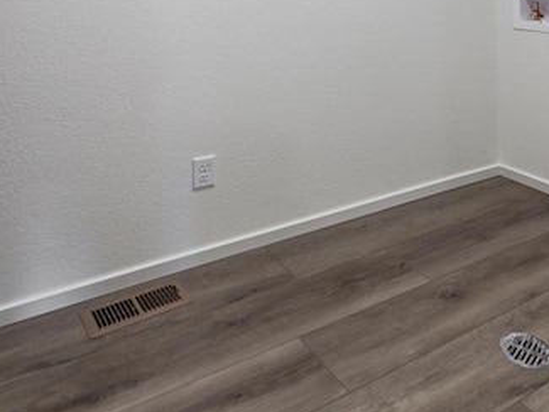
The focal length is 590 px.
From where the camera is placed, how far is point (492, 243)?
2310 millimetres

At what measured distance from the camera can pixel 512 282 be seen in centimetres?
203

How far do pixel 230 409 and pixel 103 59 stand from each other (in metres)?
1.16

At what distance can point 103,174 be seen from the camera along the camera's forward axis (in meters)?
2.05

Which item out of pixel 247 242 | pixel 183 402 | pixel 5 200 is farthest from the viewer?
pixel 247 242

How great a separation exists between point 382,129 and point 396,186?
29cm

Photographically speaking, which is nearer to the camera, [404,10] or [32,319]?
[32,319]

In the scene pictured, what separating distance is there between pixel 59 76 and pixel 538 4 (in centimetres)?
214

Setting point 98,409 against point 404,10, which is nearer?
point 98,409

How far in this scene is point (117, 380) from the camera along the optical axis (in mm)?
1723

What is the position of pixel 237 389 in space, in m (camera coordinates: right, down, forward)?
(-0.09, 0.48, 1.65)

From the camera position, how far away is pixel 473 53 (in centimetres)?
273

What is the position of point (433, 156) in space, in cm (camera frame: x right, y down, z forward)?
(77, -24, 276)

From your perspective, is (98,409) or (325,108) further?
(325,108)

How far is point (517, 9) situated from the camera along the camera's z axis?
263 centimetres

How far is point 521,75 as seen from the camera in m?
2.72

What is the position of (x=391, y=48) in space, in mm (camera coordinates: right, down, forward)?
(516, -697, 2488)

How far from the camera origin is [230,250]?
7.76ft

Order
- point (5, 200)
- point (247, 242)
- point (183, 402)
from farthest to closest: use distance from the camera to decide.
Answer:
1. point (247, 242)
2. point (5, 200)
3. point (183, 402)

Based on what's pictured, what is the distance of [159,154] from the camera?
213cm

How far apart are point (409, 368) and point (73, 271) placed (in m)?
1.16

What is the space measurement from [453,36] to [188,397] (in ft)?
6.45

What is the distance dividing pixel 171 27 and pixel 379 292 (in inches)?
46.0
